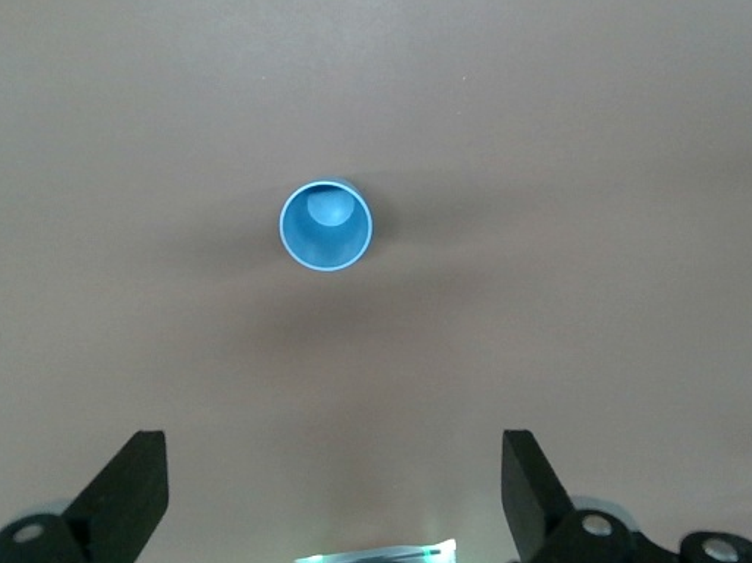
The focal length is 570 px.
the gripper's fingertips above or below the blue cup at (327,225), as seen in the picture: below
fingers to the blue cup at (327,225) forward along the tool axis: 430 millimeters
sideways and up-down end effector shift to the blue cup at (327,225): 37 millimeters left; 27 millimeters up
